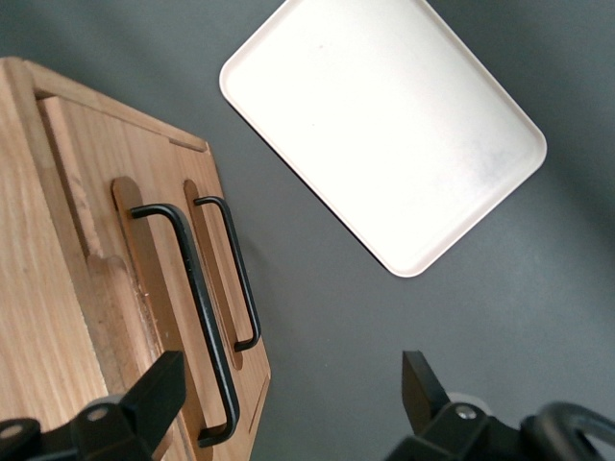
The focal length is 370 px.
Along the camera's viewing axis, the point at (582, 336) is 518 mm out.
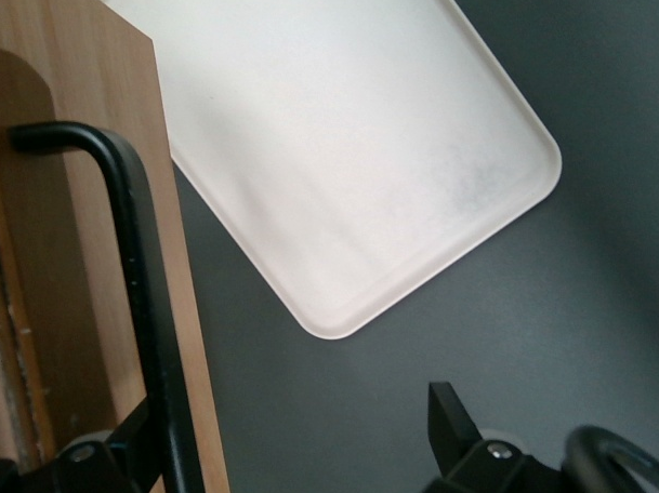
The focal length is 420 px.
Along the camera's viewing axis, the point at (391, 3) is 346 mm out.
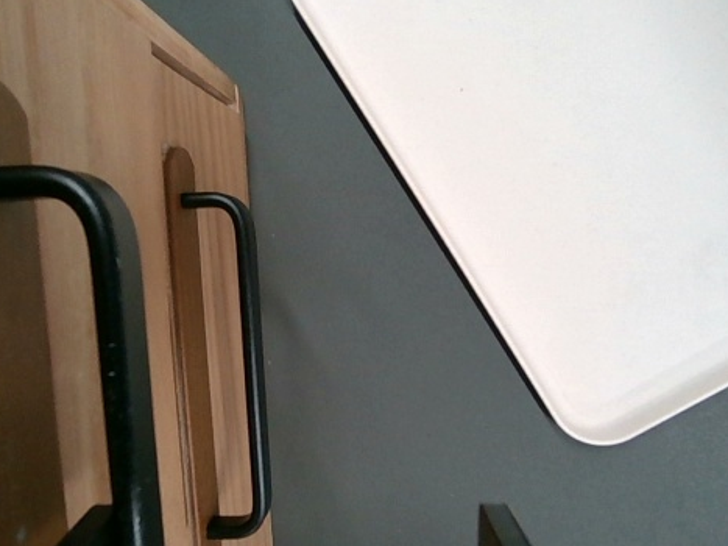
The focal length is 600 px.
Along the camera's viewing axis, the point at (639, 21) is 378 mm out.
